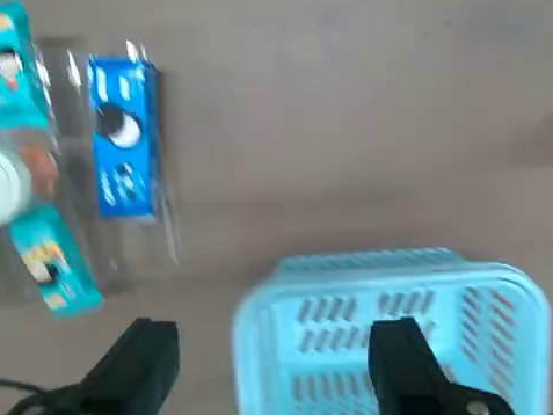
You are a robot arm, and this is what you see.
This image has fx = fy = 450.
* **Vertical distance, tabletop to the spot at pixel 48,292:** 4.9 inches
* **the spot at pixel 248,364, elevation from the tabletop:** 6.6 inches
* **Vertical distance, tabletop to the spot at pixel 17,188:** 6.7 inches
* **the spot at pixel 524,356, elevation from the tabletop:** 6.4 inches
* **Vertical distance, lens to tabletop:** 23.2 inches
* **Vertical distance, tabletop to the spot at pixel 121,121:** 3.2 inches
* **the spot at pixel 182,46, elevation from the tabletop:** 0.0 inches
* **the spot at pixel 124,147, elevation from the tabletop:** 3.2 inches
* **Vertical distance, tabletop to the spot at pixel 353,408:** 3.5 inches
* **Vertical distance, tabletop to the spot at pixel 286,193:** 0.0 inches
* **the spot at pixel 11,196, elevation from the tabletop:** 6.8 inches
